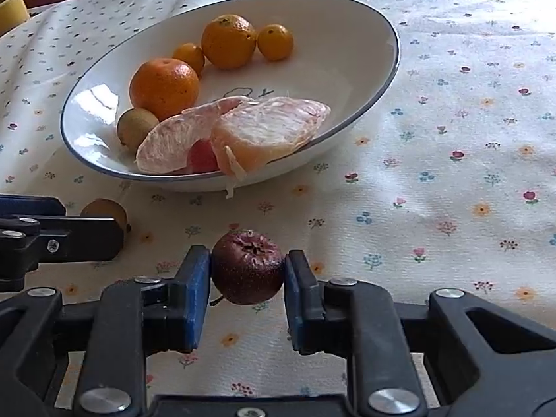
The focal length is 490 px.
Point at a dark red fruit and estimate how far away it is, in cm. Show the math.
Location: (245, 260)
Endpoints: (247, 229), (247, 305)
Span in pixels = 305 − 229 = 76 px
True span ≈ 2.1 cm
Distance = focal length × true span / span in pixels = 490 × 2.1 / 76 = 13.5 cm
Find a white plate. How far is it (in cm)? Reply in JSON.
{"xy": [343, 61], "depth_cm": 30.3}
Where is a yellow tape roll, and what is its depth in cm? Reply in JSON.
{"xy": [6, 10], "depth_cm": 57.7}
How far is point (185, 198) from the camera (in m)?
0.257
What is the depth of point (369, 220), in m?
0.215
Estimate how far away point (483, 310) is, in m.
0.078
